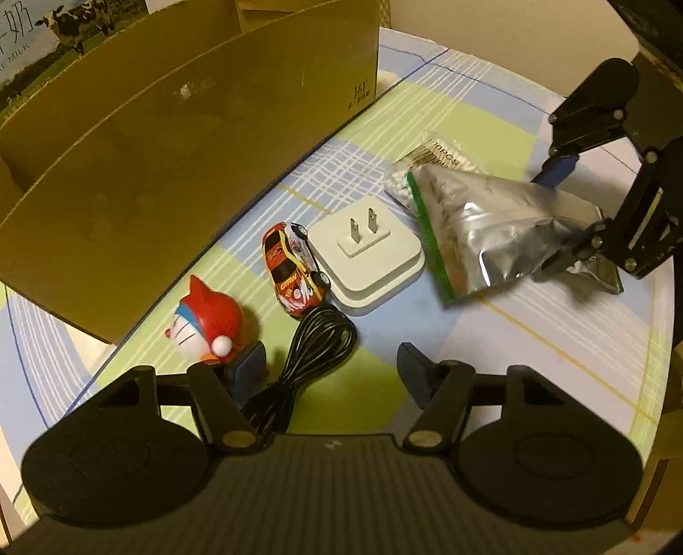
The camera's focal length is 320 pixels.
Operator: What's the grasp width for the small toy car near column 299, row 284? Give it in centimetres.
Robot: 2.9 cm
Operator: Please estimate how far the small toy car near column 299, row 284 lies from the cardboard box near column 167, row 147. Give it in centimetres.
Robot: 10.8 cm
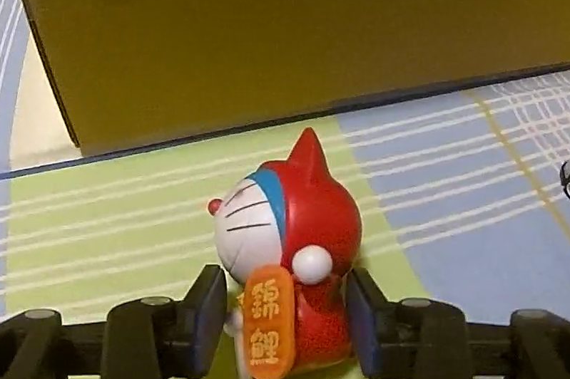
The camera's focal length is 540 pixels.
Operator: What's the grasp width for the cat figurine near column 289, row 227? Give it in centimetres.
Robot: 3.9 cm
